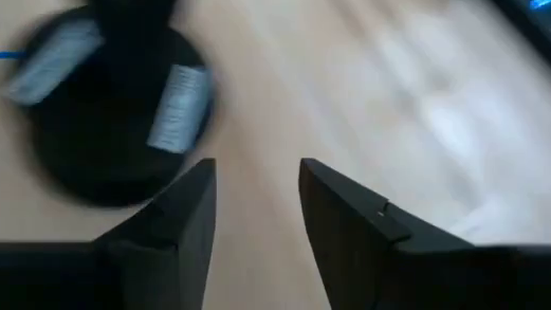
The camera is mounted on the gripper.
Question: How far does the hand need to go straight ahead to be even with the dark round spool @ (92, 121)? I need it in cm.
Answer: 1.2 centimetres

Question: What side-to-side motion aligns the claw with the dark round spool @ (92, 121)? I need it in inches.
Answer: 2.3 inches left

